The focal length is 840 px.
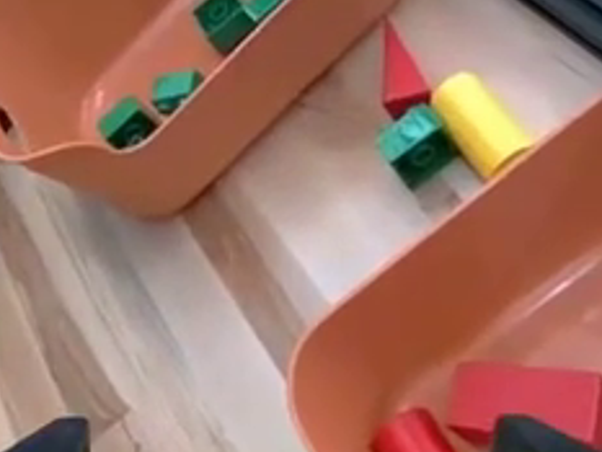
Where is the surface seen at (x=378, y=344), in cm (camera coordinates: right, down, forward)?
(3.4, 5.5, 38.5)

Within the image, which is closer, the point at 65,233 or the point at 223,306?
the point at 223,306

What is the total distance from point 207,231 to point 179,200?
26 millimetres

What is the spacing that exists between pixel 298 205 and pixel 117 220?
0.456 ft

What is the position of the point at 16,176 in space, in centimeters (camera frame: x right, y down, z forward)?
(-22.0, -3.8, 63.5)

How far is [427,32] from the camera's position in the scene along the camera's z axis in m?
0.51

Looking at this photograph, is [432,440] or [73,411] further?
[73,411]

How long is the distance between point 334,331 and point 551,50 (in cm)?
20.3

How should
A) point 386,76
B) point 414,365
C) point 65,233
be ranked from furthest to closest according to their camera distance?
point 65,233 → point 386,76 → point 414,365

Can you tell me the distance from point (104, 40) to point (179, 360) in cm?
25.3

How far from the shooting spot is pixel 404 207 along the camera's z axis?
46.3cm

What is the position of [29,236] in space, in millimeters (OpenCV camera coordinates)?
(-199, 7, 598)

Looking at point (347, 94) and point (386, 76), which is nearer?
point (386, 76)

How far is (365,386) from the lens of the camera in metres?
0.39

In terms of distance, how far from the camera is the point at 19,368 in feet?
1.79

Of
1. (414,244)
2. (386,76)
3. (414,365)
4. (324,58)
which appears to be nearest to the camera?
(414,244)

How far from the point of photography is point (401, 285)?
0.37 metres

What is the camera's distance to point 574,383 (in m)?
0.35

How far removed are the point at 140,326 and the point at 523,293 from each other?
0.23m

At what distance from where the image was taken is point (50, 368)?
533mm

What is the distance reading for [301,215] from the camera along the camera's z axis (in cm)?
49.2

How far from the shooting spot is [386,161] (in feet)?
1.58

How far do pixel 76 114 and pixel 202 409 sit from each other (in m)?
0.25
